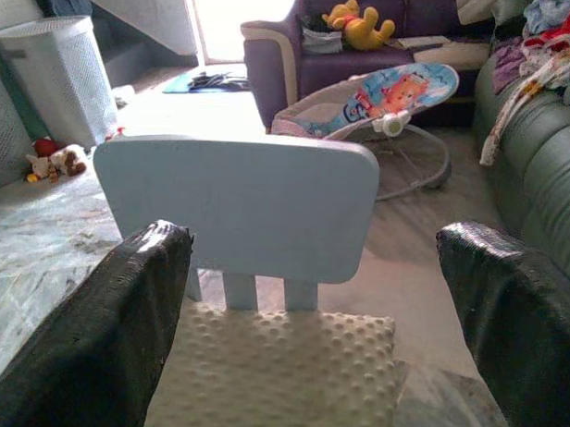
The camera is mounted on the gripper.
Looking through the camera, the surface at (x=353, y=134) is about 128.9 cm away.
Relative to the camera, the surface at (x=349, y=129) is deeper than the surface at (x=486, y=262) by 116.9 cm.
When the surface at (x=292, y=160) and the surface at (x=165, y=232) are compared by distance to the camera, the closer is the surface at (x=165, y=232).
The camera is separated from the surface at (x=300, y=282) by 53.1 cm.
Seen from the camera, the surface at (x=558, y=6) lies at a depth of 110.1 cm.
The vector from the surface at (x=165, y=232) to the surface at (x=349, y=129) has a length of 122.0 cm.
